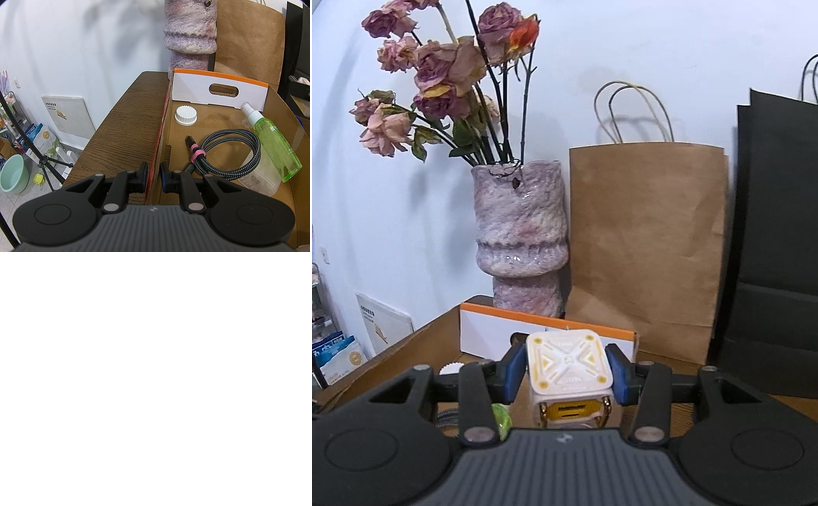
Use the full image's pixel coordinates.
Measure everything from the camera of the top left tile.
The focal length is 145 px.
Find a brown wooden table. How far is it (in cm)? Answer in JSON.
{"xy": [124, 124], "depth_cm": 26.3}
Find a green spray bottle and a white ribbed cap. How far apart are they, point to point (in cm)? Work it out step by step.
Green spray bottle: at (275, 143), depth ≈ 12.6 cm
White ribbed cap: at (185, 115), depth ≈ 24.4 cm
Difference in the image plane ≈ 9.8 cm
Depth difference = 24.4 - 12.6 = 11.8 cm
Straight-line distance = sqrt(difference in the image plane^2 + depth difference^2) = sqrt(9.8^2 + 11.8^2) = 15.3 cm
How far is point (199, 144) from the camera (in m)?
0.219
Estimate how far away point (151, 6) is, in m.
0.308
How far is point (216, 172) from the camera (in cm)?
14.4
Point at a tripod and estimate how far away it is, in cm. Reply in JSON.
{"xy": [41, 161], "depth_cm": 50.2}
